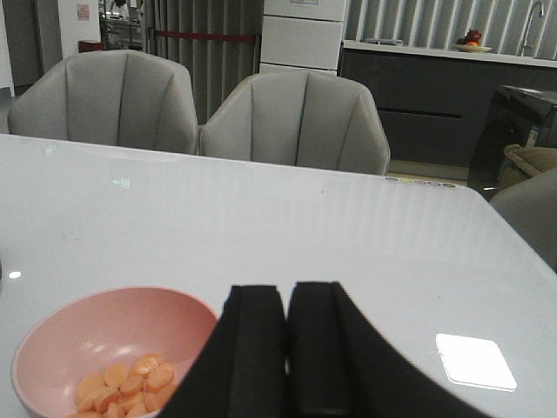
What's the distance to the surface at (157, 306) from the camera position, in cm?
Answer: ~35.9 centimeters
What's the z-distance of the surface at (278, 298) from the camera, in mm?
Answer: ~104 millimeters
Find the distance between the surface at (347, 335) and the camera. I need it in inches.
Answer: ~3.4 inches
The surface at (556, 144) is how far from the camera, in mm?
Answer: ~1577 millimeters
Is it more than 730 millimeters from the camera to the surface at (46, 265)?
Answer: no
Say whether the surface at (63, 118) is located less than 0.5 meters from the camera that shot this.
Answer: no
